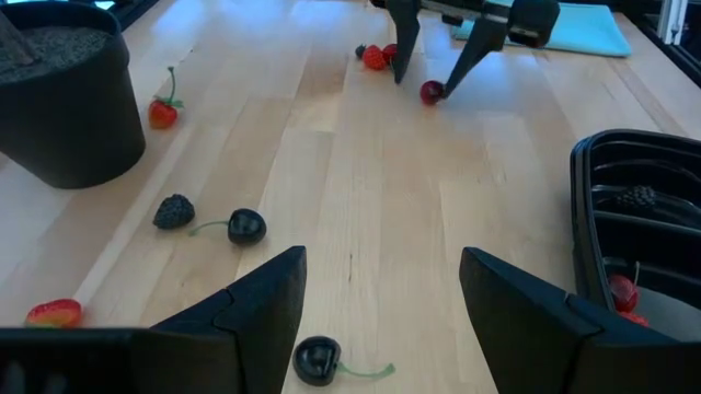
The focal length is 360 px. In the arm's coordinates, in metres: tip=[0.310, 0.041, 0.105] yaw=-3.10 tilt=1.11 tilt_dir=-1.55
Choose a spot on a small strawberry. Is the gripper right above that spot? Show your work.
Small strawberry: at (57, 313)
Going straight down, the gripper lands at: (364, 379)
Error right in the picture: about -0.168 m
Error up in the picture: about 0.025 m
Picture right, in the arm's axes = (cos(yaw), sin(yaw)) = (cos(-3.10), sin(-3.10)) = (-0.999, -0.042)
Picture up, in the arm's axes = (-sin(yaw), cos(yaw)) = (0.042, -0.999)
Move = error right * picture right + error up * picture up = -0.168 * (-0.999, -0.042) + 0.025 * (0.042, -0.999) = (0.169, -0.018) m
New position = tip + move = (0.310, 0.041) + (0.169, -0.018) = (0.479, 0.023) m
Distance to move = sqrt(0.169^2 + (-0.018)^2) = 0.170 m
Lined up (within 0.02 m)? 0.170 >= 0.02, so no
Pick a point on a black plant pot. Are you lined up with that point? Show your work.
Black plant pot: at (71, 132)
Going straight down, the gripper lands at: (364, 379)
Error right in the picture: about -0.195 m
Error up in the picture: about 0.129 m
Picture right, in the arm's axes = (cos(yaw), sin(yaw)) = (cos(-3.10), sin(-3.10)) = (-0.999, -0.042)
Picture up, in the arm's axes = (-sin(yaw), cos(yaw)) = (0.042, -0.999)
Move = error right * picture right + error up * picture up = -0.195 * (-0.999, -0.042) + 0.129 * (0.042, -0.999) = (0.200, -0.121) m
New position = tip + move = (0.310, 0.041) + (0.200, -0.121) = (0.510, -0.080) m
Distance to move = sqrt(0.200^2 + (-0.121)^2) = 0.234 m
Lined up (within 0.02 m)? 0.234 >= 0.02, so no
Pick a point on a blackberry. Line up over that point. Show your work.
Blackberry: at (173, 217)
Going straight down, the gripper lands at: (364, 379)
Error right in the picture: about -0.130 m
Error up in the picture: about 0.095 m
Picture right, in the arm's axes = (cos(yaw), sin(yaw)) = (cos(-3.10), sin(-3.10)) = (-0.999, -0.042)
Picture up, in the arm's axes = (-sin(yaw), cos(yaw)) = (0.042, -0.999)
Move = error right * picture right + error up * picture up = -0.130 * (-0.999, -0.042) + 0.095 * (0.042, -0.999) = (0.134, -0.089) m
New position = tip + move = (0.310, 0.041) + (0.134, -0.089) = (0.444, -0.048) m
Distance to move = sqrt(0.134^2 + (-0.089)^2) = 0.161 m
Lined up before the move (within 0.02 m)? 0.161 >= 0.02, so no
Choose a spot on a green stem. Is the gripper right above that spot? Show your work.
Green stem: at (195, 230)
Going straight down, the gripper lands at: (364, 379)
Error right in the picture: about -0.118 m
Error up in the picture: about 0.094 m
Picture right, in the arm's axes = (cos(yaw), sin(yaw)) = (cos(-3.10), sin(-3.10)) = (-0.999, -0.042)
Picture up, in the arm's axes = (-sin(yaw), cos(yaw)) = (0.042, -0.999)
Move = error right * picture right + error up * picture up = -0.118 * (-0.999, -0.042) + 0.094 * (0.042, -0.999) = (0.122, -0.089) m
New position = tip + move = (0.310, 0.041) + (0.122, -0.089) = (0.432, -0.048) m
Distance to move = sqrt(0.122^2 + (-0.089)^2) = 0.151 m
Lined up (within 0.02 m)? 0.151 >= 0.02, so no
